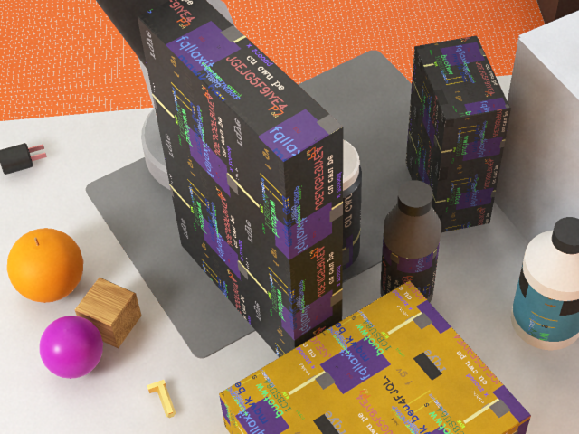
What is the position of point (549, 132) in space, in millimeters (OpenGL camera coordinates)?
(229, 75, -954)

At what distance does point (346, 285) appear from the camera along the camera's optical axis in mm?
1054

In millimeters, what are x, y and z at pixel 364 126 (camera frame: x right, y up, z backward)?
(81, 99, -1177)

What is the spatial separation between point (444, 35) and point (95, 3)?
0.87m

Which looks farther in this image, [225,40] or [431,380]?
[431,380]

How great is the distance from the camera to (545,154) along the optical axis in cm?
97.4

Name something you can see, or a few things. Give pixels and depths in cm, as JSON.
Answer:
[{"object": "hex key", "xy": [163, 397], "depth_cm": 97.6}, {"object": "box", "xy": [457, 130], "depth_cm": 96.5}]

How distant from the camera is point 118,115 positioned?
1.20 metres

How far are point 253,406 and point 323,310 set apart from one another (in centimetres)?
10.2

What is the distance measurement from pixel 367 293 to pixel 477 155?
171 mm

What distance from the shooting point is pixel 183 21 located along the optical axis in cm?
84.1

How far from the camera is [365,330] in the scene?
949 mm

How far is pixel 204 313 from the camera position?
40.81 inches

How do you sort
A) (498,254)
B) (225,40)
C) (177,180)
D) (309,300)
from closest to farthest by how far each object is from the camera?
(225,40) → (309,300) → (177,180) → (498,254)

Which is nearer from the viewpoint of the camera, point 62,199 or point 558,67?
point 558,67

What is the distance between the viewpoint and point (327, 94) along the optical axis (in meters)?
1.21

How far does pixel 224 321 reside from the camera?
3.380 feet

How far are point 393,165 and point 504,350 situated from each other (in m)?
0.24
